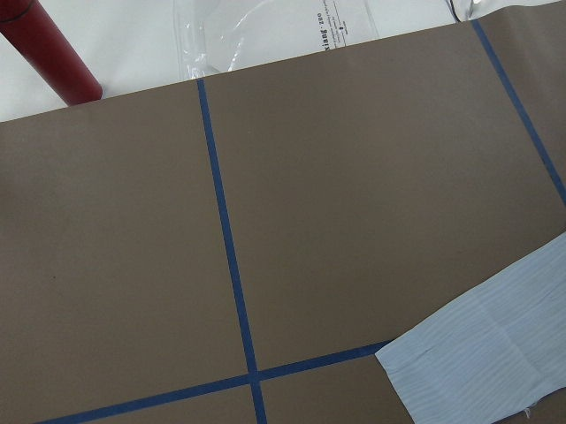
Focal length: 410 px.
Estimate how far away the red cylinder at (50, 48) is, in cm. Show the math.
Real size ≈ 6.1 cm
Edge pixels: (30, 63), (65, 38)
Size in pixels = sqrt((65 - 30)^2 + (63 - 38)^2) = 43 px
Depth = focal length * real size / size in pixels = 410 * 6.1 / 43 = 58.2 cm
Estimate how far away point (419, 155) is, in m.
0.52
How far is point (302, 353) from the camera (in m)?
0.44
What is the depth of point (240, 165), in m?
0.52
